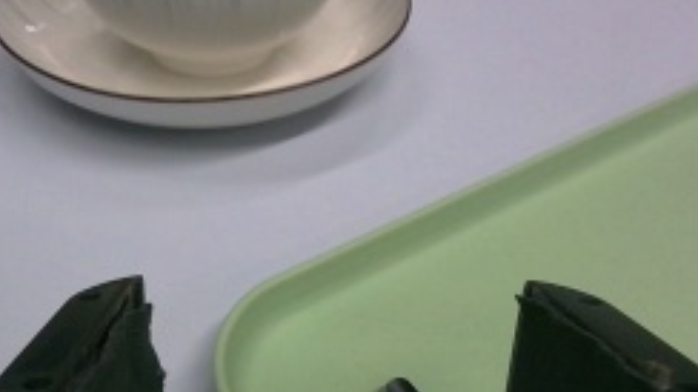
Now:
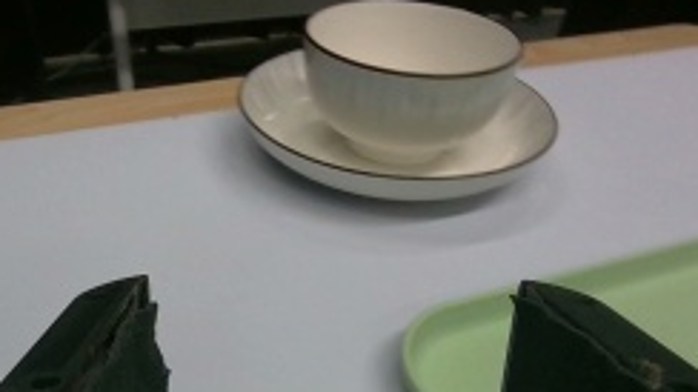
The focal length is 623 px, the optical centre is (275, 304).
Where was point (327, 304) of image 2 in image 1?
hidden
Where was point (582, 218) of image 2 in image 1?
[452, 119]
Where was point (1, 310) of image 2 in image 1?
out of view
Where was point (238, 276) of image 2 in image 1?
[4, 271]
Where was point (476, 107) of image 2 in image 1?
out of view
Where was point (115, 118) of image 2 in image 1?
out of view
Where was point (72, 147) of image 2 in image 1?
out of view
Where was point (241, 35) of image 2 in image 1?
out of view
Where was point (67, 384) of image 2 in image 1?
on the gripper
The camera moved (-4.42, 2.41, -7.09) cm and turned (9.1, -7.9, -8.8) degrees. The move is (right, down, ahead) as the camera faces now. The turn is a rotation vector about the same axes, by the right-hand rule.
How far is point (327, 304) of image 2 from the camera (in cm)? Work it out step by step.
Same point in image 1: hidden, so can't triangulate
Depth by eye ≈ 27.5 cm
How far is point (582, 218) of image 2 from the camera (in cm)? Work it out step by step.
Same point in image 1: (452, 119)
Lens distortion: small
Without the rotation = (452, 119) rotated by (-9.1, 7.9, 8.8) degrees = (562, 252)
Shift in y = 252 - 218 = 34 px
Pixels from centre = 252 - 304 = -52 px
Depth = (focal length × move down - pixels from centre × move ahead) / shift = (623 × 2.41 - (-52) × (-7.09)) / 34 = (1501.43 - 368.68) / 34 = 1132.75 / 34 = 33.3 cm
